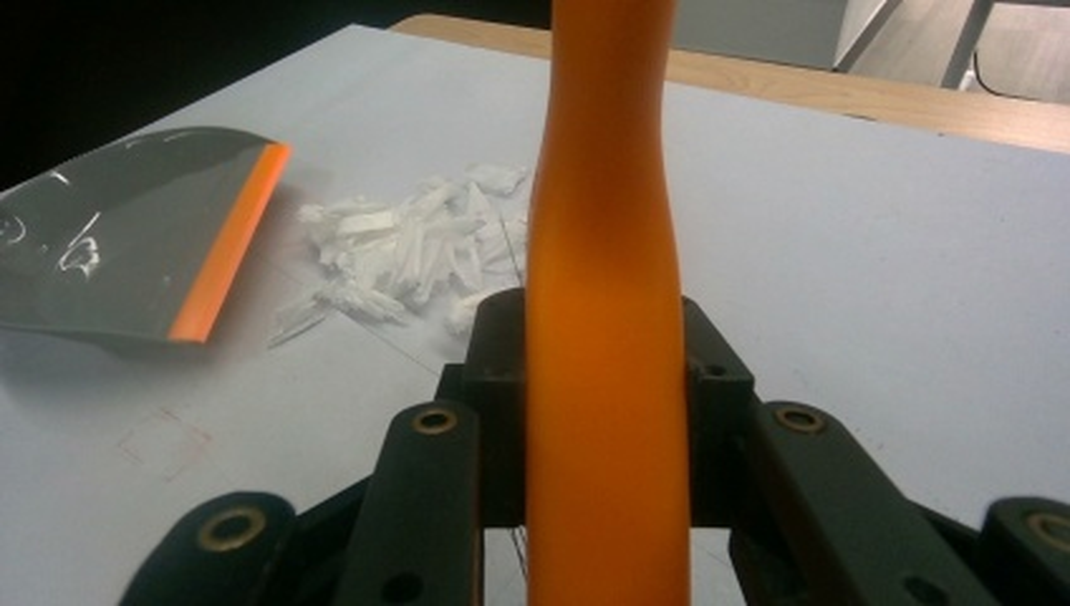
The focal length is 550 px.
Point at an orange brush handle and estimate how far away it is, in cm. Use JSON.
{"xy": [606, 412], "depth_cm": 7.4}
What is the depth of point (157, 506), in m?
0.229
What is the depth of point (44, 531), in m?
0.229
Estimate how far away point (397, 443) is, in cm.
6.7
